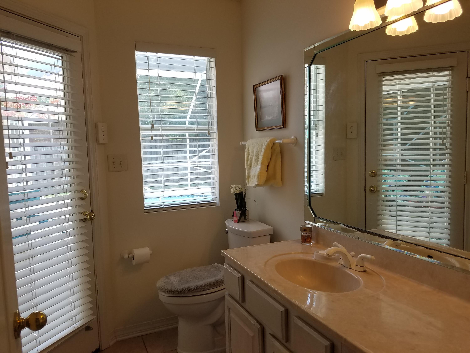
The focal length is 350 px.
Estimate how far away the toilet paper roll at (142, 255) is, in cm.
245.4
